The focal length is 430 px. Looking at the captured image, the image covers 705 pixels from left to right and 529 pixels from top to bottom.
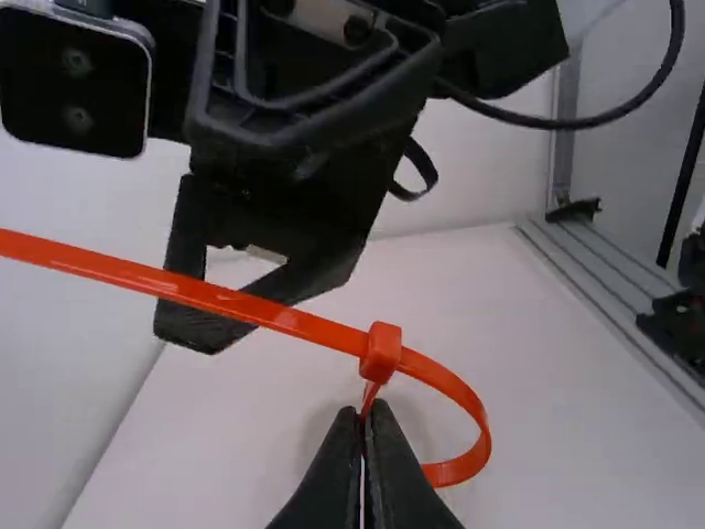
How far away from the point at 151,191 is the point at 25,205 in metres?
0.306

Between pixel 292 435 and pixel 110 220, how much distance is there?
1.400 feet

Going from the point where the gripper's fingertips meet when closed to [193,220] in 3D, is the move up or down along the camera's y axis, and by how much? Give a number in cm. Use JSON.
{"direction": "up", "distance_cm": 4.9}

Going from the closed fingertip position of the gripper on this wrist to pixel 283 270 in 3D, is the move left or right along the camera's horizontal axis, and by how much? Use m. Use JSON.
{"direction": "left", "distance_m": 0.024}

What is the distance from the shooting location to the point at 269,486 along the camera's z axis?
1.462 feet

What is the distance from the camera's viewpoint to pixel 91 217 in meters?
0.606

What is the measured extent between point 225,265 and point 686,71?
3.330 ft

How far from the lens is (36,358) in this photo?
0.467 meters

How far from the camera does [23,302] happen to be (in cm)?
46.4

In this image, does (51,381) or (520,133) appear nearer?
(51,381)

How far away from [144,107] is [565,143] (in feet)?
2.924

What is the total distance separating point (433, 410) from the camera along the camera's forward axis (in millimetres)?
502

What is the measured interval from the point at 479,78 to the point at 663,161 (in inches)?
35.87

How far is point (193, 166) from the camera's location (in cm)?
15.2

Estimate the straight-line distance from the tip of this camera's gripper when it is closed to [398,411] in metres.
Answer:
0.433

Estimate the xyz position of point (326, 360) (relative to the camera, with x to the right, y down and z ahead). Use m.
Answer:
(-0.051, 0.132, 0.620)

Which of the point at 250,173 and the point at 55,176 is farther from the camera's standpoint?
the point at 55,176

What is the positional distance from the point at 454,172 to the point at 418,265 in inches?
8.80

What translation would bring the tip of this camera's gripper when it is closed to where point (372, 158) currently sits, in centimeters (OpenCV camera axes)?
(0.3, -7.1, 4.6)

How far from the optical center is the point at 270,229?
0.145 meters

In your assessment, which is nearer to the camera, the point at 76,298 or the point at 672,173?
the point at 76,298

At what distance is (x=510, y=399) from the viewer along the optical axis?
1.657ft

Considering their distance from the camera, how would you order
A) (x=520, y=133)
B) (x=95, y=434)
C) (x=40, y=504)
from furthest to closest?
(x=520, y=133)
(x=95, y=434)
(x=40, y=504)

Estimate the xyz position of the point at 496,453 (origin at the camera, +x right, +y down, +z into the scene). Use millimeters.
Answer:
(139, 191, 443)

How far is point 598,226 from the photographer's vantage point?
819 mm

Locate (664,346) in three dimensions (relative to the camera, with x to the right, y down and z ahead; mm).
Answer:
(355, 91, 500)

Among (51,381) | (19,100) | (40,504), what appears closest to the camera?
(19,100)
